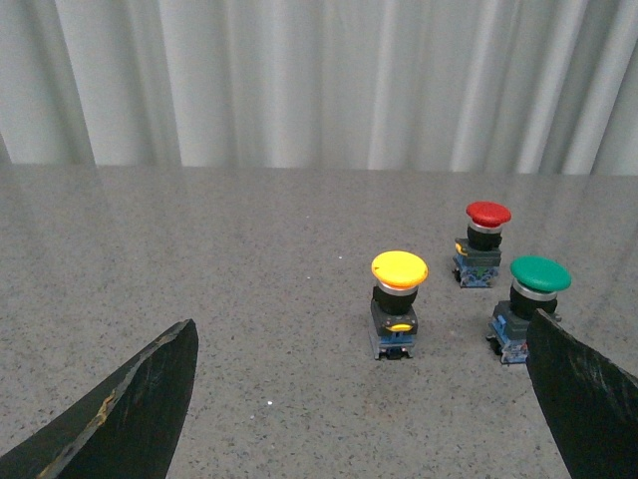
| the yellow button at <398, 302> side relative to gripper (left/right) | Right. |
| depth reading for the yellow button at <398, 302> | 0.28 m. |
